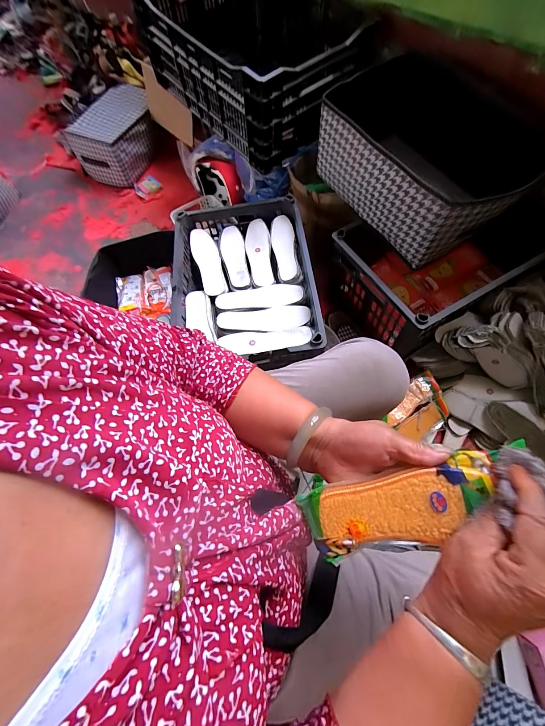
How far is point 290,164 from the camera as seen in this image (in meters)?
0.882

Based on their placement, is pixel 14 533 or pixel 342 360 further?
pixel 342 360

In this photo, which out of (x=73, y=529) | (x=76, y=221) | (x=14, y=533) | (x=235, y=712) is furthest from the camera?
(x=76, y=221)

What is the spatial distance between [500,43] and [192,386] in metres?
1.021

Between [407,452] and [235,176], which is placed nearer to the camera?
[407,452]

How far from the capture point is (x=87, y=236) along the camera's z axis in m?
1.327

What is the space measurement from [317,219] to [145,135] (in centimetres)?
110.1

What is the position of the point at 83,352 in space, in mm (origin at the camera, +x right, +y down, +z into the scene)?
(-127, -7, 199)

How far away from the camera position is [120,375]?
0.222m

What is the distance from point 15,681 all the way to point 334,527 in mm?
230

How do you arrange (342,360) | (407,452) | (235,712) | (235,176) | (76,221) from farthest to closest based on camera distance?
(76,221) > (235,176) > (342,360) > (407,452) > (235,712)

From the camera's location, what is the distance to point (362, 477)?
0.282 meters

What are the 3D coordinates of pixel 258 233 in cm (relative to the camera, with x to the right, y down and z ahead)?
(-4.0, -37.7, 86.0)

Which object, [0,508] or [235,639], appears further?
[235,639]

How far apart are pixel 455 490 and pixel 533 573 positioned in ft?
0.233

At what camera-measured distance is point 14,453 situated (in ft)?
0.472

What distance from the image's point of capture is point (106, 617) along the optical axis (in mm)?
150

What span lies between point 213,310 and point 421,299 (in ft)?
2.008

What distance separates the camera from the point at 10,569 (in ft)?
0.423

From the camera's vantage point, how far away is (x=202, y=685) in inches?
6.49

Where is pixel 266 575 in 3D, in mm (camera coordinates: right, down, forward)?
(-5, 171, 237)

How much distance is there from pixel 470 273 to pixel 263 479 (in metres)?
0.981

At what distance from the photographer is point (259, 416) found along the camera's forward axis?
1.042 ft
